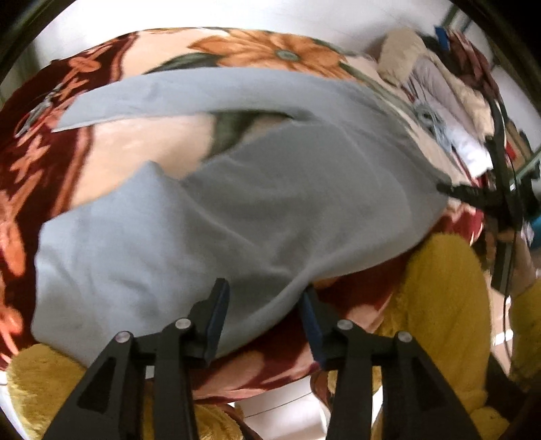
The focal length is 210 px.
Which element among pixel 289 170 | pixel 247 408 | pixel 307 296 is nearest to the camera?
pixel 307 296

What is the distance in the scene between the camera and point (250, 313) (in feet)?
0.473

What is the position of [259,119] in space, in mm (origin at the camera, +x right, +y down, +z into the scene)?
(-3, -135, 228)

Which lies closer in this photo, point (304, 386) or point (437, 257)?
point (437, 257)

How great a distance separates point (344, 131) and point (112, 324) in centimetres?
31.8

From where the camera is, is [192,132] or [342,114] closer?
[192,132]

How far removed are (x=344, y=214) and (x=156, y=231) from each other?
0.552 ft

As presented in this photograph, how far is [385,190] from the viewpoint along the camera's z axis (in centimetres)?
21.8

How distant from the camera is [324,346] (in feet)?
0.230

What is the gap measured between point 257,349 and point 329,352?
0.360 feet

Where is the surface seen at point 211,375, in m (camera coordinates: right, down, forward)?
(-0.044, 0.123, 0.142)

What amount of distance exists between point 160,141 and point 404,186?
31.4 centimetres

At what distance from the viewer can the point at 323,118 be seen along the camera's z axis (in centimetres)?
24.3

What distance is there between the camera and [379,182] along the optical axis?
219 millimetres

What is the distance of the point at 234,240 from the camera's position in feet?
0.524

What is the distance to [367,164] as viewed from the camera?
224 mm

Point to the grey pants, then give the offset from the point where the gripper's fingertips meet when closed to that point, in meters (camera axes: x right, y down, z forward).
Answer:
[237,210], offset (-0.021, -0.052, 0.041)

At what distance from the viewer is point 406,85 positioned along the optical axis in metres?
0.540

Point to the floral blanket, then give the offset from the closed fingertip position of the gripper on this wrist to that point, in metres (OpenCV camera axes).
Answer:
(135, 148), offset (-0.136, -0.122, 0.048)
